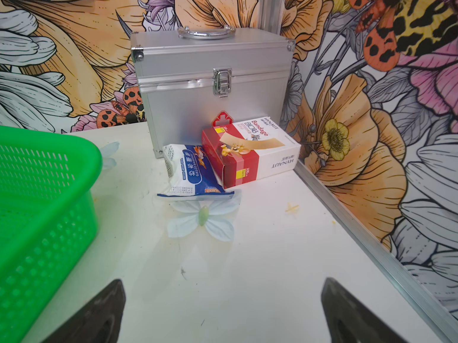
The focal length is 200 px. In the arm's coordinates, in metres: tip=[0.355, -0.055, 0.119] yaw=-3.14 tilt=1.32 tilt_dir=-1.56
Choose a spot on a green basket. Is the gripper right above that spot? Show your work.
Green basket: pixel (11, 191)
Spot straight below the gripper: below the image
Gap right in the image ≈ -0.294 m
Gap up in the image ≈ 0.149 m
Image right, in the arm's axes = (cos(yaw), sin(yaw)) = (cos(-3.14), sin(-3.14)) = (-1.000, -0.002)
Image up, in the arm's axes = (-sin(yaw), cos(yaw)) = (0.002, -1.000)
Move = gap right * image right + gap up * image up = -0.294 * (-1.000, -0.002) + 0.149 * (0.002, -1.000) = (0.294, -0.148) m
New position = tip + move = (0.355, -0.055) + (0.294, -0.148) = (0.649, -0.203) m
Distance to move = sqrt(0.294^2 + (-0.148)^2) = 0.329 m
Lined up (within 0.02 m)? 0.329 >= 0.02, so no
